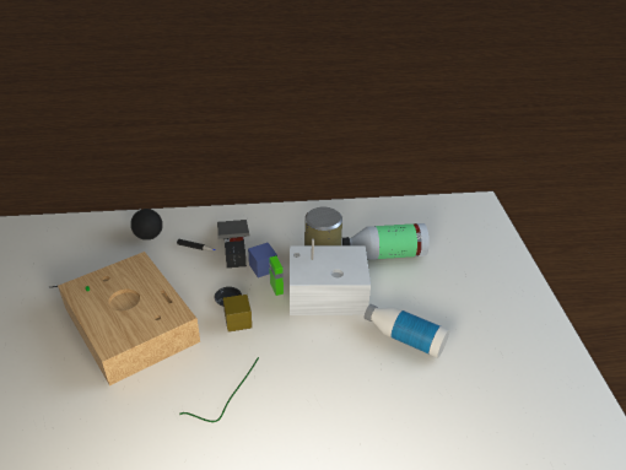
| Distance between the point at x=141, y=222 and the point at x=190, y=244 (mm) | 110 millimeters |
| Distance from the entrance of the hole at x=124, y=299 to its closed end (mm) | 9 millimeters |
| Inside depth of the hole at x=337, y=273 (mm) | 8 millimeters |
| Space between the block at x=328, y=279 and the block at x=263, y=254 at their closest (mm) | 27 millimeters |
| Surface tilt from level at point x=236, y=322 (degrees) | 90 deg |
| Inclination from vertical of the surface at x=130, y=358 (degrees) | 0 deg |
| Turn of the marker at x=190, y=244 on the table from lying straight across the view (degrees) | 17 deg |
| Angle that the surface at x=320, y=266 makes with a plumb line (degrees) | 90 deg |
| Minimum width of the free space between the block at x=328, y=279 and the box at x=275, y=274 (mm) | 12 millimeters |
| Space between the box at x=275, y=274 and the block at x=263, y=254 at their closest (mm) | 26 millimeters |
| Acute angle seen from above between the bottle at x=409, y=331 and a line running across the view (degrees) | 31 deg |
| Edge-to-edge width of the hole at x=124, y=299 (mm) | 55 millimeters |
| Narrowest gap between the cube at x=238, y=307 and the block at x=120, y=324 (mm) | 52 millimeters |
